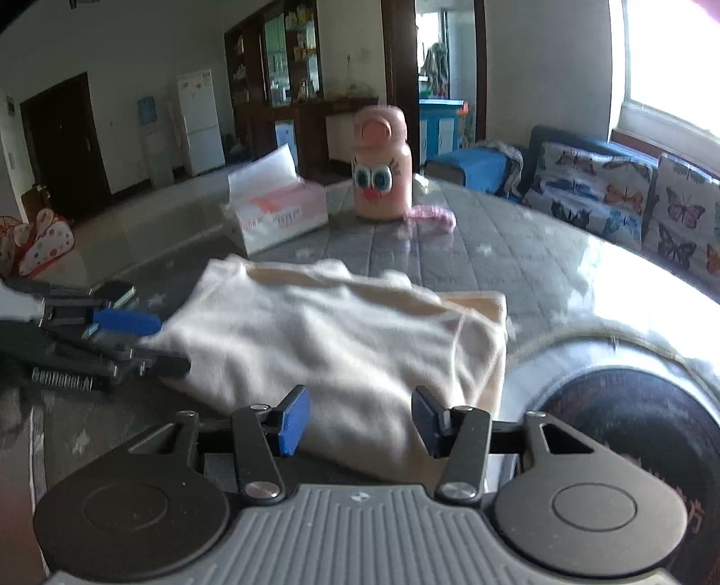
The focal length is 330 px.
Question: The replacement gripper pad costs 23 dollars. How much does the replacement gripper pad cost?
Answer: It costs 23 dollars.

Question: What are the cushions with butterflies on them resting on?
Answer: The butterfly cushions are resting on a blue sofa.

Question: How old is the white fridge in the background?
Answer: I can't tell the fridge's age from the photo.

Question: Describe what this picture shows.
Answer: A robot gripper faces a pale cloth on a grey patterned table, with a tissue box and a pink bottle behind it and a living space in the background.

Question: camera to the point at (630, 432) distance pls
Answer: 17.0 cm

